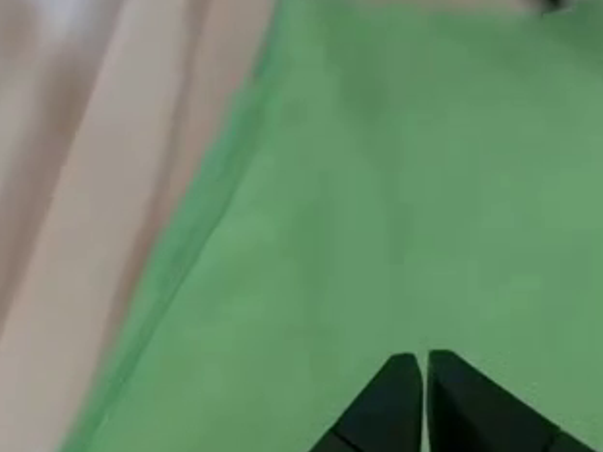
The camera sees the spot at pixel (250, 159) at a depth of 25.9 centimeters.
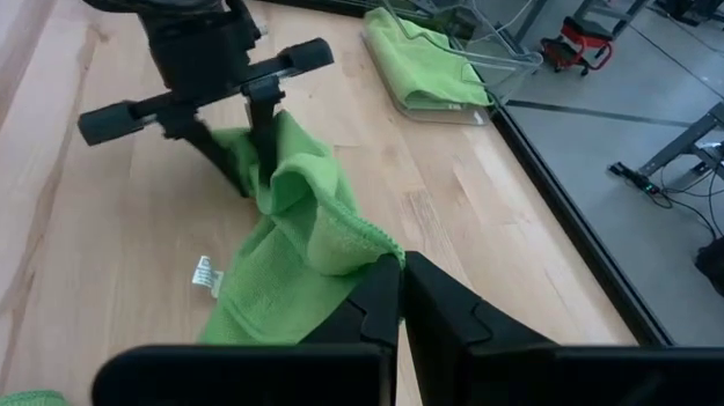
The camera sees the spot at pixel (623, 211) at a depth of 208.7 centimeters.
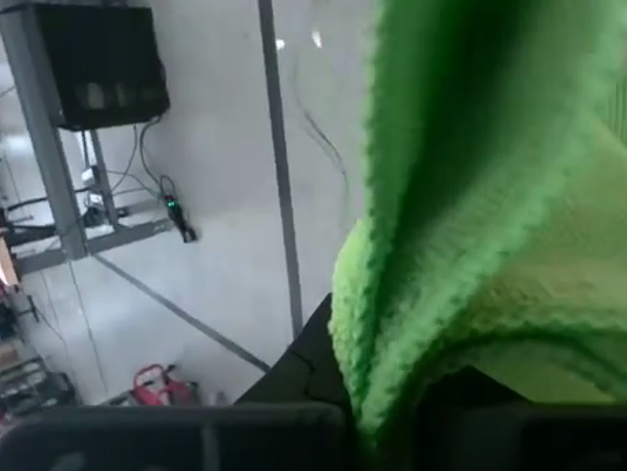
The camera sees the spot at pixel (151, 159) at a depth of 246.2 centimeters.
